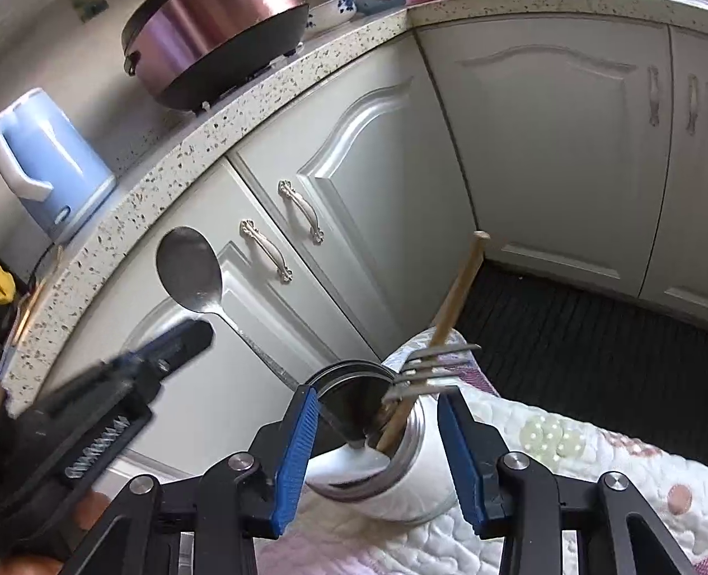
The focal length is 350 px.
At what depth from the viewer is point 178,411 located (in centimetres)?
37.3

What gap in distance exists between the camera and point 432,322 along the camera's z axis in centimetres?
81.1

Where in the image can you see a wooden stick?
(459, 292)

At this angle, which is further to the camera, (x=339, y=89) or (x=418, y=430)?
(x=339, y=89)

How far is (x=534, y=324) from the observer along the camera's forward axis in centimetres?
80.8

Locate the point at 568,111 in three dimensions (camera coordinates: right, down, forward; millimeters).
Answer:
(370, -319, 464)

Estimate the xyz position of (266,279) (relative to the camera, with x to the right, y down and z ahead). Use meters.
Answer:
(-0.113, -0.011, 0.438)

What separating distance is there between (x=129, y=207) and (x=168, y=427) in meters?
0.27

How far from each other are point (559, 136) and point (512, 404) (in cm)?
52.4

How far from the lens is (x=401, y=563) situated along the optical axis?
20.9 centimetres

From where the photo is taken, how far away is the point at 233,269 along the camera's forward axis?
1.313ft

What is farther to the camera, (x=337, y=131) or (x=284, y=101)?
(x=337, y=131)

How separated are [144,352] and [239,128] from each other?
27.9 cm

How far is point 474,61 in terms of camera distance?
502 mm

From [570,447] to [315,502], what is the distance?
0.23m

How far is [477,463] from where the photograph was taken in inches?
2.93

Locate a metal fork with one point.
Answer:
(436, 359)

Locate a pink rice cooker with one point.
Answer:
(218, 23)

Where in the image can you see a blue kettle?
[50, 169]

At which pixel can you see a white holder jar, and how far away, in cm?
[414,493], 17.5 cm

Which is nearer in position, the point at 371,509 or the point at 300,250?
the point at 371,509

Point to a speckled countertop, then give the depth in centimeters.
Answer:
[268,79], 34.1 centimeters

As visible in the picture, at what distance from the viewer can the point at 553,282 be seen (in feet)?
2.81
